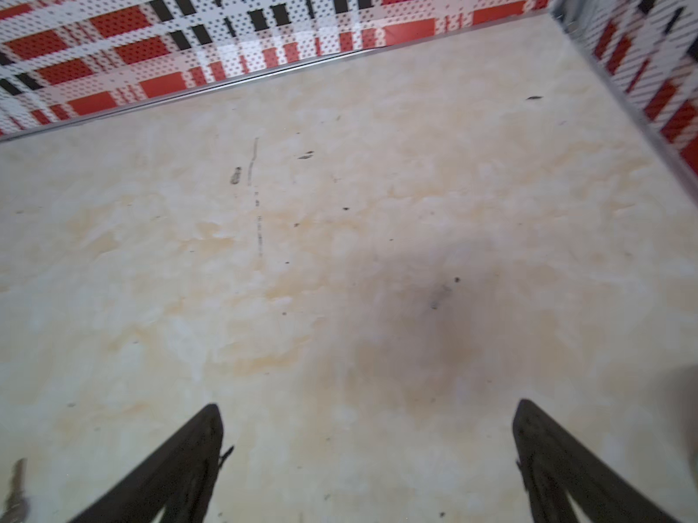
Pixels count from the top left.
Prompt: Work out how far the point at <320, 367> is from the camera's viewpoint.
A. 21.1 cm B. 14.3 cm
Response: A

Prompt: how far the point at <566, 92> from the point at <28, 365>
A. 24.6 cm B. 53.4 cm
Response: B

Prompt: Could you work out the distance between the point at <663, 93> and the point at <320, 367>?
A. 86.9 cm B. 40.8 cm C. 9.0 cm D. 19.1 cm
Response: B

Prompt: How far back from the lens is the point at <45, 464>?
A. 22.3 cm B. 32.8 cm
Response: A

Prompt: How far is it from the point at <603, 303> over to the point at <168, 36>?
A. 54.9 cm B. 87.7 cm
Response: A

Prompt: In terms of distance from the camera, does the point at <663, 93> exceed the point at <603, 303>?
A. No B. Yes
Response: B

